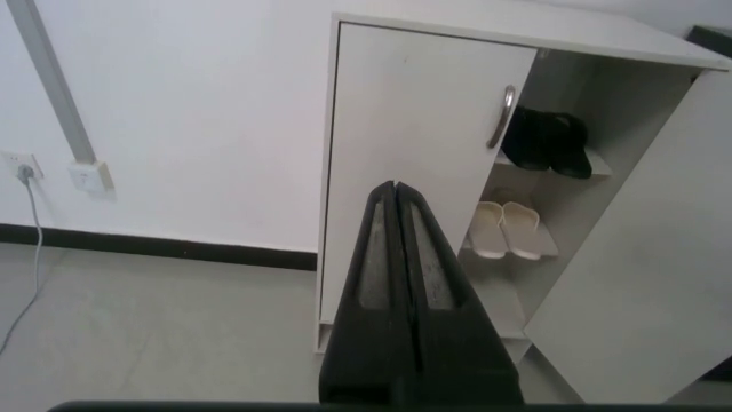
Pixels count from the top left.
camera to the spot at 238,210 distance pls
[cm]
About 94.3 centimetres.
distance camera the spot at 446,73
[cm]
About 45.1 centimetres.
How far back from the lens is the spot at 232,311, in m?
About 0.948 metres.
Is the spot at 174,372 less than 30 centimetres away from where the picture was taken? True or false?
False.
